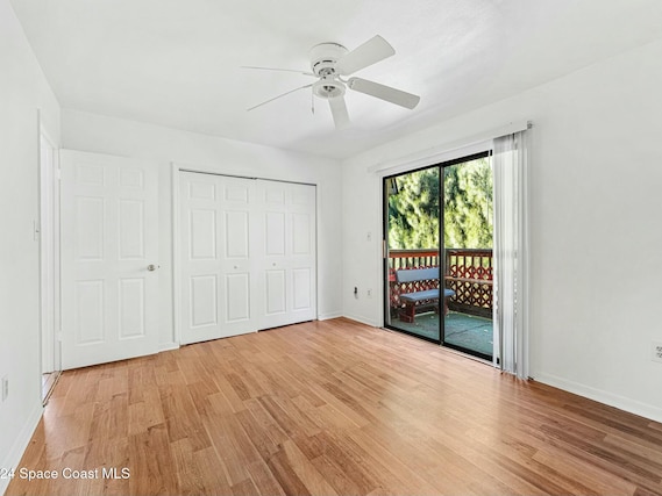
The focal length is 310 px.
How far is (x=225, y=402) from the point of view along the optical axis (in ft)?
7.68

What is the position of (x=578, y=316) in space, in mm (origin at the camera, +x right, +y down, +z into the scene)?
(1912, 529, 2316)

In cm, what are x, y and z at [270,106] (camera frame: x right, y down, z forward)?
(-56, -134, 297)

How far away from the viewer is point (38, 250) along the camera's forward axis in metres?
2.25

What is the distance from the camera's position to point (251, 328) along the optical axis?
4.16m

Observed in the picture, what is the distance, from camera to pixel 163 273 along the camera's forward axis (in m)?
3.58

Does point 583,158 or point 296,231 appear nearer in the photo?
point 583,158

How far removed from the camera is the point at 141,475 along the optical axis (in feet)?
5.33

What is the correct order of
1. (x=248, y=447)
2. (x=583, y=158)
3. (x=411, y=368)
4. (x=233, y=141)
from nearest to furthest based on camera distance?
(x=248, y=447)
(x=583, y=158)
(x=411, y=368)
(x=233, y=141)

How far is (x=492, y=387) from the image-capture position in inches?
96.3

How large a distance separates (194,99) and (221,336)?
8.75 feet

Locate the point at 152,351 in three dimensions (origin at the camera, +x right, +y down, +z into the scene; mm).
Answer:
(-1869, 1094, 3379)

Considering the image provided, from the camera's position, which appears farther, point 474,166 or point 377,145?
point 377,145

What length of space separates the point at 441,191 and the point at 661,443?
2.60 metres

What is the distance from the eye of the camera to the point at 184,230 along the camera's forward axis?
3.73m

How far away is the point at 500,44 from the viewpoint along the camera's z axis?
1993 millimetres

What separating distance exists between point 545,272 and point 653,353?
82 centimetres

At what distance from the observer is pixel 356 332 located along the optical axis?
13.3ft

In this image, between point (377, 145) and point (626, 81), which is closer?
point (626, 81)

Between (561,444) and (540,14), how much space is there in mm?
2467

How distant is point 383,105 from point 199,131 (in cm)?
218

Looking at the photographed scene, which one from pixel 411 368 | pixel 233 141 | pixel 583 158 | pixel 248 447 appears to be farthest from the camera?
pixel 233 141

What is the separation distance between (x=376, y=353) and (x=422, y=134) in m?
2.53
